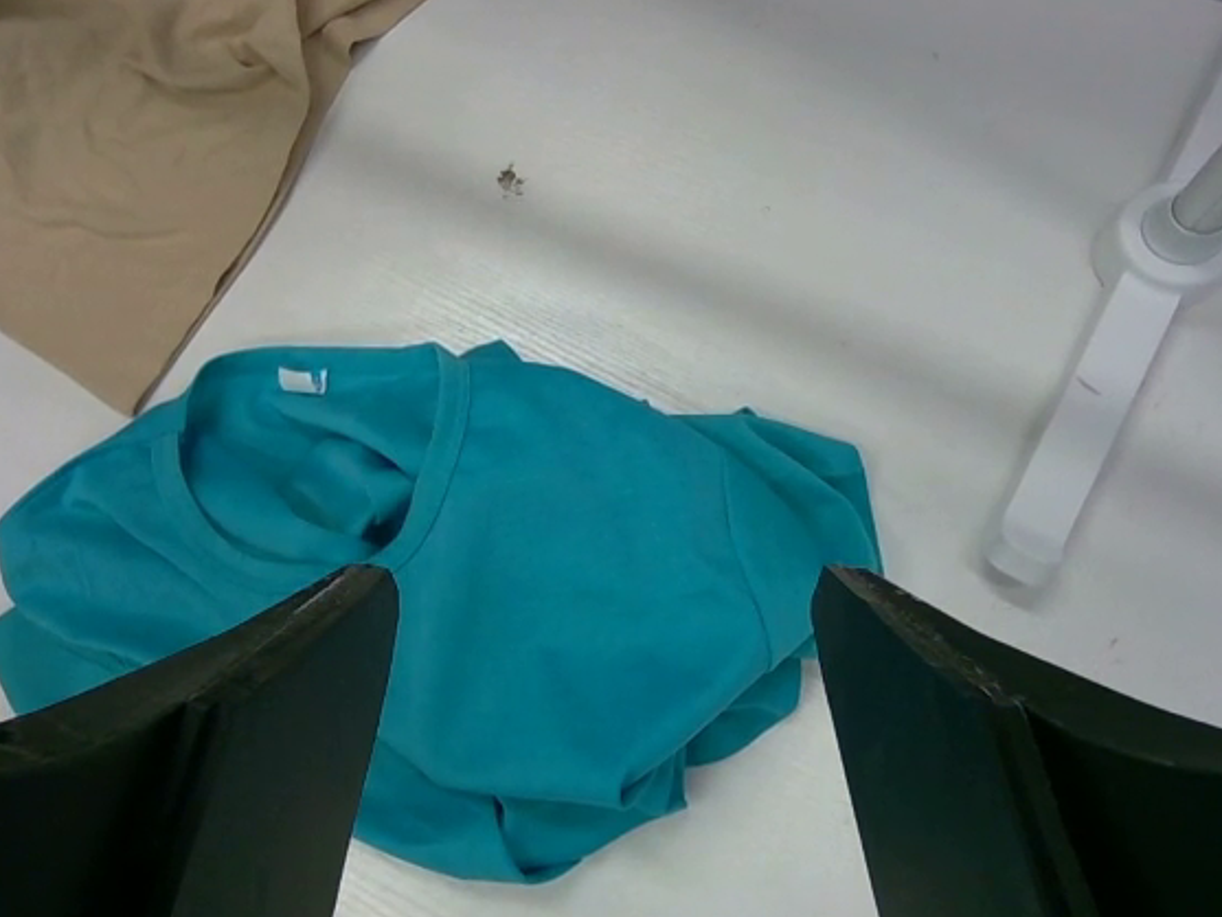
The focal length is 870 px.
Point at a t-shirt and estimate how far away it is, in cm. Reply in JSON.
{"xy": [604, 560], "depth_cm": 36.2}
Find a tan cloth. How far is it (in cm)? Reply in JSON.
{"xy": [117, 99], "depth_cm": 50.8}
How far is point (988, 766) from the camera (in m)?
0.082
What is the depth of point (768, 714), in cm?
38.5
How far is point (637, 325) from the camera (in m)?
0.448
